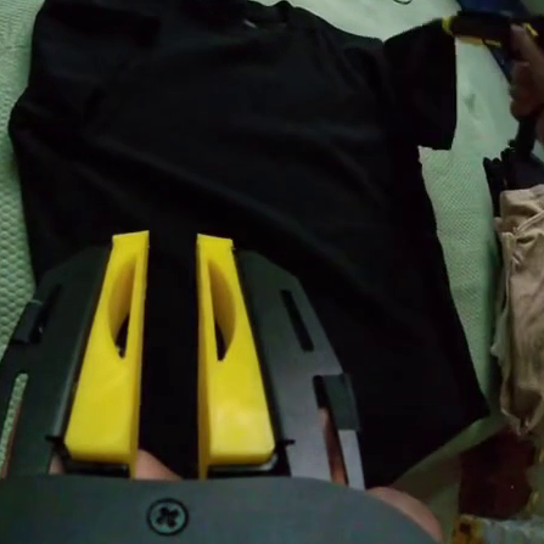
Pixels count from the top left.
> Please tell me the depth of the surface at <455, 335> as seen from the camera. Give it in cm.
51.1 cm
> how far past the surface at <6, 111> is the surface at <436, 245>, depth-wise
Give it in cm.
25.9 cm
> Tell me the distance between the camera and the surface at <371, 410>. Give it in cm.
42.7 cm
